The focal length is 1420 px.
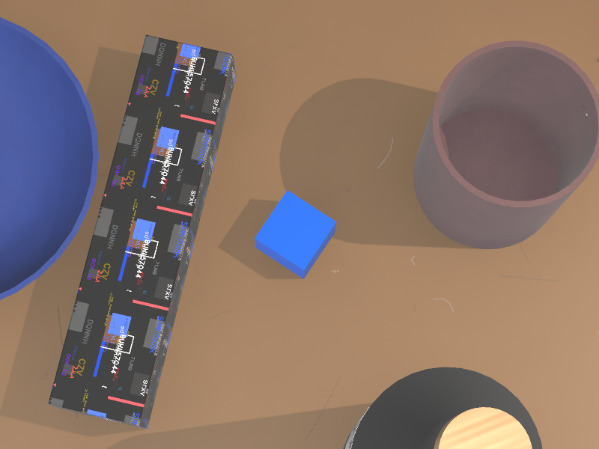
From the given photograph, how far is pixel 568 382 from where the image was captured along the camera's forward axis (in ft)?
2.48

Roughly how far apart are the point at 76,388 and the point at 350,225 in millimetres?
171

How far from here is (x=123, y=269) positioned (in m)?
0.73

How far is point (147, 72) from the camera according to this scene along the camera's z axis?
745 mm

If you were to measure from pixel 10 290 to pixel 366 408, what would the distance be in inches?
7.69

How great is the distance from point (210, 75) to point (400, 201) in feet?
0.41

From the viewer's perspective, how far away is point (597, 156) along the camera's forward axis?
0.66 metres

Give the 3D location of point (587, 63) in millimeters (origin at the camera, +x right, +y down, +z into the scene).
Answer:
(160, -89, 788)

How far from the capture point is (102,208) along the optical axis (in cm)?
73.2

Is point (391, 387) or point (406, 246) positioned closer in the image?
point (391, 387)

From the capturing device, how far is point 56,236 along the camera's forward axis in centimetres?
74.4

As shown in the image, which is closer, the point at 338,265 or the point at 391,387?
the point at 391,387

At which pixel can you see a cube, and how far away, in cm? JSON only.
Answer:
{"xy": [295, 234], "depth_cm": 73.9}

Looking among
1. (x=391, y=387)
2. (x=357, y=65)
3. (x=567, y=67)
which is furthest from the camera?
(x=357, y=65)

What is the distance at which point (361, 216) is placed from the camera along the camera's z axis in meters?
0.77

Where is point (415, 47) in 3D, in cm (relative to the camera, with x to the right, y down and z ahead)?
(6.5, -9.8, 79.0)

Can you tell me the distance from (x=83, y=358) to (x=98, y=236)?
6.3 centimetres

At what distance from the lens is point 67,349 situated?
28.28 inches
